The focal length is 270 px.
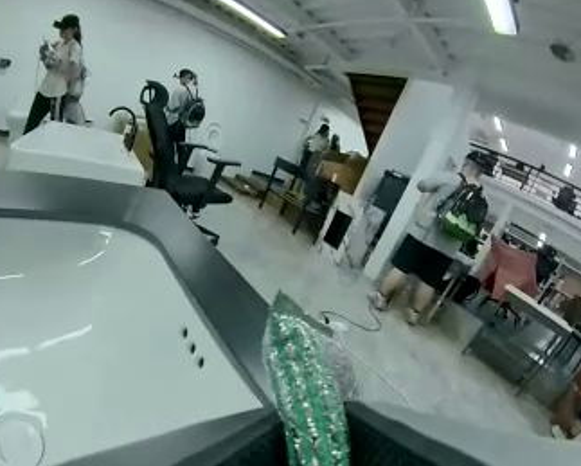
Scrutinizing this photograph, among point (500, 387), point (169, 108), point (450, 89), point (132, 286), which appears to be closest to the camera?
point (132, 286)

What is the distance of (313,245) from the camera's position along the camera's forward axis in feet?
11.583

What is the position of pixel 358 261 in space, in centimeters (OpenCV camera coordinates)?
(85.5, 35.3, 331.4)

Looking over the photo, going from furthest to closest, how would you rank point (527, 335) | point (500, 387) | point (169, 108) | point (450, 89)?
1. point (169, 108)
2. point (450, 89)
3. point (527, 335)
4. point (500, 387)

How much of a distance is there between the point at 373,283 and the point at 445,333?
39.61 inches

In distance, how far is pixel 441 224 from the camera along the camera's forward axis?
6.958 feet

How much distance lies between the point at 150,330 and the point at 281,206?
424.7cm

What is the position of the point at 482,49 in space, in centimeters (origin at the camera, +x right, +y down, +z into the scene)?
(198.7, -206.8, 228.1)

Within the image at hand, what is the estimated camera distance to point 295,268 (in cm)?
259.5

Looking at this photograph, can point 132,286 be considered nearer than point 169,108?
Yes

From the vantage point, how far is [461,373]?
1841 millimetres

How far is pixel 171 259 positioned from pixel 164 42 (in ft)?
16.054

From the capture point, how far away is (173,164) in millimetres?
1783

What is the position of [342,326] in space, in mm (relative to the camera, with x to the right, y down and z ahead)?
(380, 688, 1887)

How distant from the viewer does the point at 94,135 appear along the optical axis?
191.3 centimetres

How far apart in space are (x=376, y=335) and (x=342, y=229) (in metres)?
1.398

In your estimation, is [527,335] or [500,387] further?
[527,335]

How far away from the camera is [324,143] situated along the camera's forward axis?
5.291m

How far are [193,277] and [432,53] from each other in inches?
139.40

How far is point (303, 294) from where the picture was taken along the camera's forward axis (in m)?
2.174

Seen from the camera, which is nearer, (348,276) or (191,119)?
(348,276)

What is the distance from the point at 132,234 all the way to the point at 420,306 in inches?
100.97

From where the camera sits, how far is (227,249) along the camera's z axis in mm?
2444
